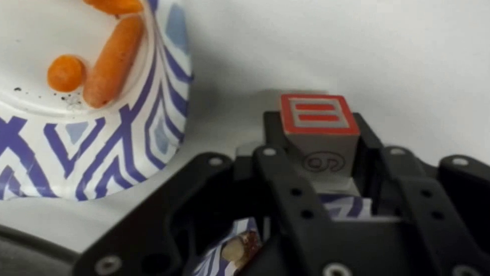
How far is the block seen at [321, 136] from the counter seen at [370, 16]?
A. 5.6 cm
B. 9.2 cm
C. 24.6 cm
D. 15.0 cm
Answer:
A. 5.6 cm
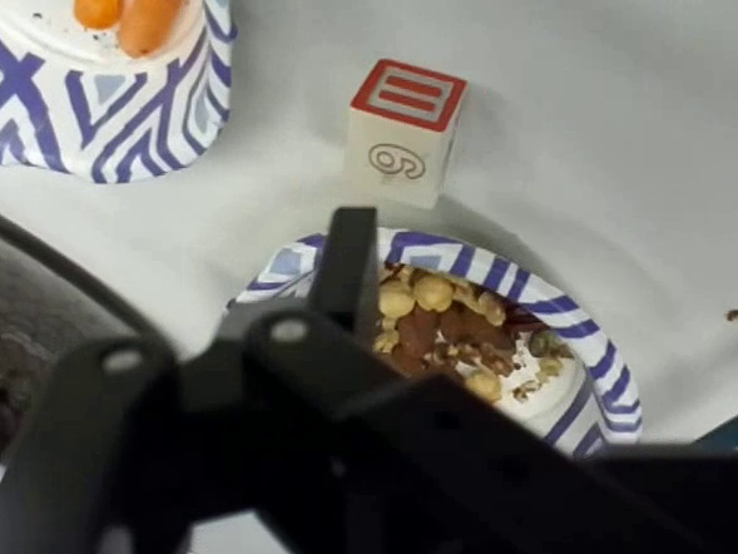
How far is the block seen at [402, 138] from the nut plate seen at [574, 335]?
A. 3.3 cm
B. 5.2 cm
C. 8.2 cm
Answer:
C. 8.2 cm
